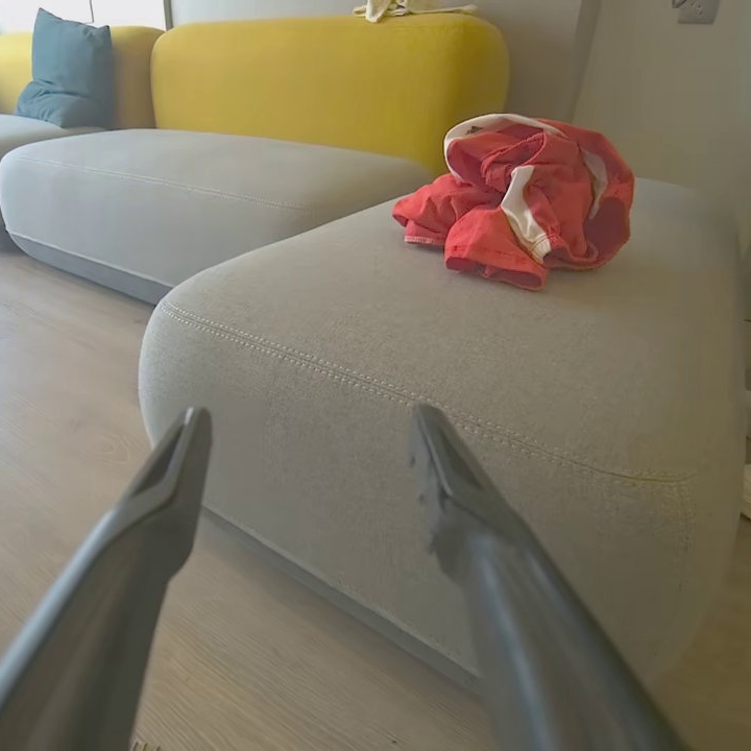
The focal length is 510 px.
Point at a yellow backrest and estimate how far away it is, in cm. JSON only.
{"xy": [344, 81], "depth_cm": 125.4}
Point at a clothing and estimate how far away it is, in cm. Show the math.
Pixel: (525, 210)
Edge pixels: (439, 177), (628, 228)
Apparent size = √((628 − 439)² + (228 − 177)²) = 196 px
True size ≈ 20.2 cm
Depth = focal length × true size ÷ apparent size = 510 × 20.2 ÷ 196 = 52.6 cm
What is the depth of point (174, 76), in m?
1.53
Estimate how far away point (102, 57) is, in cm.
151.7
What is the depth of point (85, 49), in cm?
151.1
